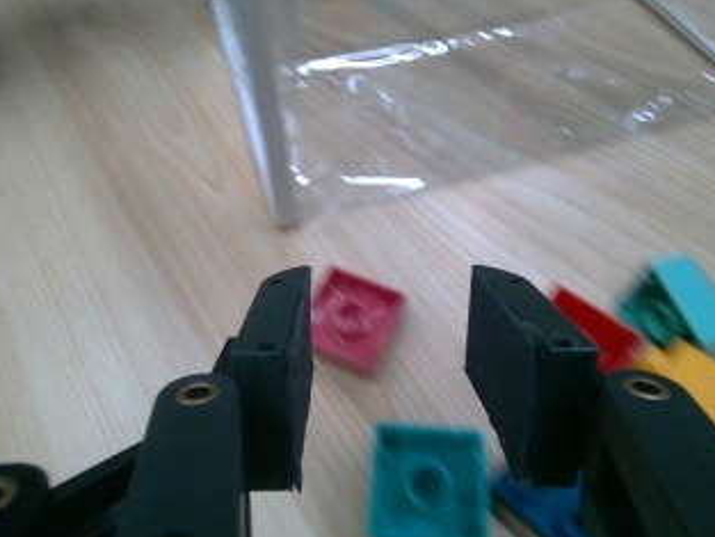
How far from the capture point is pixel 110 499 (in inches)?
2.50

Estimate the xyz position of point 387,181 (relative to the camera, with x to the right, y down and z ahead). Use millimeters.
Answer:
(14, -40, 227)

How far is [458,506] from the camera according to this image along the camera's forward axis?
0.144 meters

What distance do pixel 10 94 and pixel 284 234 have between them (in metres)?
0.198

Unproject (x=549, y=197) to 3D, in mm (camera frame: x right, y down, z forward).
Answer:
(84, -31, 218)

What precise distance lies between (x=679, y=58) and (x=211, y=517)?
0.316 metres

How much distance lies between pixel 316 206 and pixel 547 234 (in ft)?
0.325

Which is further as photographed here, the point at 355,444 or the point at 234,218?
the point at 234,218

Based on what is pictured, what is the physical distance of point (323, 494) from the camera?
0.158m

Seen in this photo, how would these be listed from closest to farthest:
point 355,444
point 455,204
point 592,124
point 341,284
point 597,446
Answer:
point 597,446
point 355,444
point 341,284
point 455,204
point 592,124

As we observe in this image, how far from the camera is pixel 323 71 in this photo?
0.899ft

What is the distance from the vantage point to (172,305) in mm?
197

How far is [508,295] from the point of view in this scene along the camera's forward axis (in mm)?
90

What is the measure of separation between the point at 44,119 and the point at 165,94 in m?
0.066

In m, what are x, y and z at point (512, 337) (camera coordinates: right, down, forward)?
(0.026, 0.011, 0.083)

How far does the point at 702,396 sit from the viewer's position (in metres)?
0.161

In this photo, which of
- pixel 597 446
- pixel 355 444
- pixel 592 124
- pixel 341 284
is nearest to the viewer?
pixel 597 446

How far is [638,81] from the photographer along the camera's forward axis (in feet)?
0.844

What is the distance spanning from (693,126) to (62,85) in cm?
33.4

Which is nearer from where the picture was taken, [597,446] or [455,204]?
[597,446]

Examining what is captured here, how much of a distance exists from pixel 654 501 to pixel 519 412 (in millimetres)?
27

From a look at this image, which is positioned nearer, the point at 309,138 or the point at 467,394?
the point at 467,394

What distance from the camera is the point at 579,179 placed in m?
0.223
